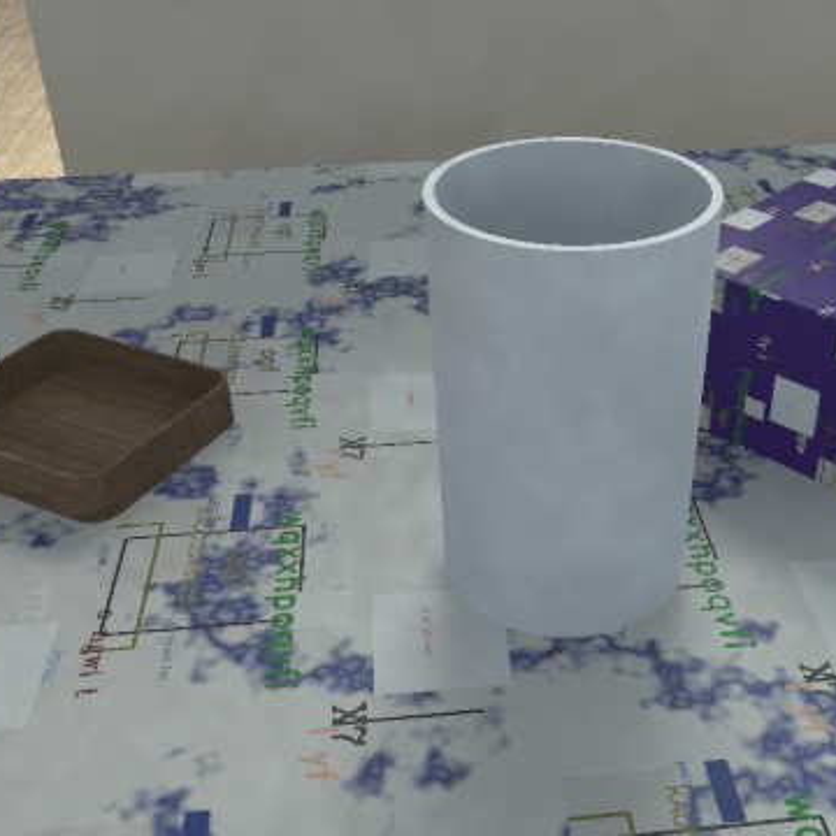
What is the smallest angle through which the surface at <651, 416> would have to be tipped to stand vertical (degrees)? approx. 1°
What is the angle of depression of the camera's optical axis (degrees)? approx. 33°
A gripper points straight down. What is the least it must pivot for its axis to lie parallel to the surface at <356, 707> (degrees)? approx. 90°
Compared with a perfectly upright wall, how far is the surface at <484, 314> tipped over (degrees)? approx. 0°
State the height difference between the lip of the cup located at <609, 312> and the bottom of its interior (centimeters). approx. 14.5 cm
